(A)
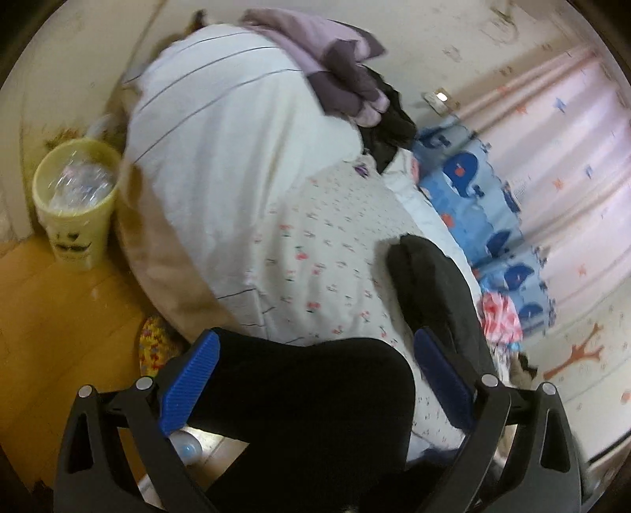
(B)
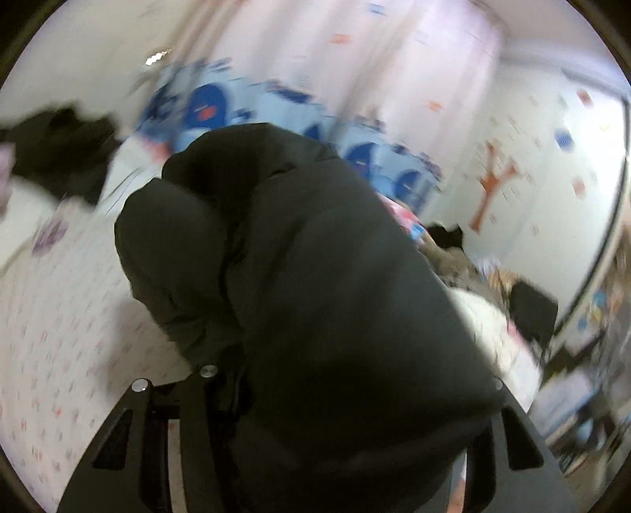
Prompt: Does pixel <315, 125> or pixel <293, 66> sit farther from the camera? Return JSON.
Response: {"answer": "pixel <315, 125>"}

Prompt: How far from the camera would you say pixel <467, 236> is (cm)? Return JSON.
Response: {"answer_cm": 146.9}

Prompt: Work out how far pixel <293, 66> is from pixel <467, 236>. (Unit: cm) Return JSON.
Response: {"answer_cm": 149.6}

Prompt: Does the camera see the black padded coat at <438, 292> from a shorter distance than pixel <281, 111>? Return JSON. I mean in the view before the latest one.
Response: {"answer": false}

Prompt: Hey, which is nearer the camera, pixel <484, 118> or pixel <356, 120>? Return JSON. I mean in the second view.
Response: {"answer": "pixel <356, 120>"}

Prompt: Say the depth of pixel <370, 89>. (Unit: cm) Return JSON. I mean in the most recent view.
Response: {"answer_cm": 89.7}

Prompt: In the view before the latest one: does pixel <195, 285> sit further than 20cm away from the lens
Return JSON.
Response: {"answer": true}

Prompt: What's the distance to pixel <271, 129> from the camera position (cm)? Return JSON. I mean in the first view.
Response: {"answer_cm": 26.8}

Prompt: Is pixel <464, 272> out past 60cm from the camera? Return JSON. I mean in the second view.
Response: {"answer": true}

